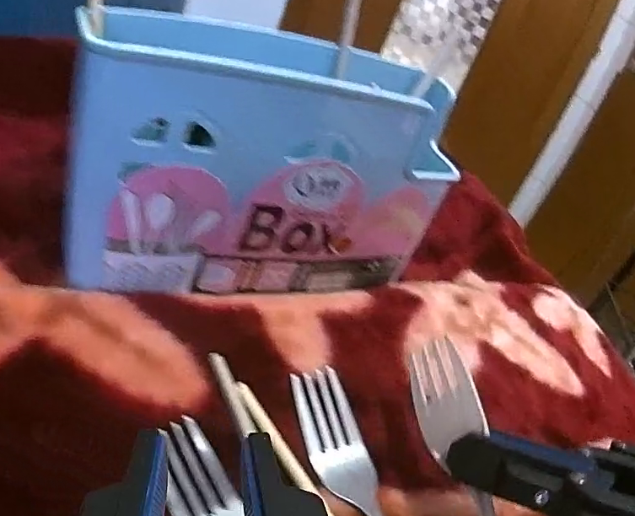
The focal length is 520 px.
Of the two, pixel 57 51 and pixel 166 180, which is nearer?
pixel 166 180

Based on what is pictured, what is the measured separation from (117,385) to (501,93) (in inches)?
59.29

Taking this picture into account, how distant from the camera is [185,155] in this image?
0.191 m

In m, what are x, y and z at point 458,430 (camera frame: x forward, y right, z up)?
(0.172, 0.051, -0.058)

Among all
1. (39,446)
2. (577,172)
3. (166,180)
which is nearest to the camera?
(39,446)

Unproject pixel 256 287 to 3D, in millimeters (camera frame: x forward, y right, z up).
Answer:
(254, -30, -14)

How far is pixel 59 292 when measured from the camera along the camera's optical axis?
0.664ft

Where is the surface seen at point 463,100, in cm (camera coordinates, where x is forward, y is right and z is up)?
(148.0, 45.0, 47.0)

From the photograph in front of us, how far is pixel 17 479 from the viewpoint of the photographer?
136mm

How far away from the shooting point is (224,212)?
0.214 m

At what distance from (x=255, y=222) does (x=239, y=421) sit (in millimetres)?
85

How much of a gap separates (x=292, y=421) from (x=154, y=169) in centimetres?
11.1

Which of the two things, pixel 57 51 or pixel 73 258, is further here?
pixel 57 51

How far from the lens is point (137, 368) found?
18.7 centimetres

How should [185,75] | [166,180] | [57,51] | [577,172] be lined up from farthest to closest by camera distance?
1. [577,172]
2. [57,51]
3. [166,180]
4. [185,75]

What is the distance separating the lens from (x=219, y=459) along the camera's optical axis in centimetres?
17.2

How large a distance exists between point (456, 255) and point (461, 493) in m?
0.217

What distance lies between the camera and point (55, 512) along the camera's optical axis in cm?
13.4

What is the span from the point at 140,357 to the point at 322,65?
0.167m

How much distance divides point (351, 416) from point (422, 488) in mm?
44

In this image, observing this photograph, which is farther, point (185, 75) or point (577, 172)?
point (577, 172)

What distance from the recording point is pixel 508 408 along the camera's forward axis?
256mm

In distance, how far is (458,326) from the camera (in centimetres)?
29.2
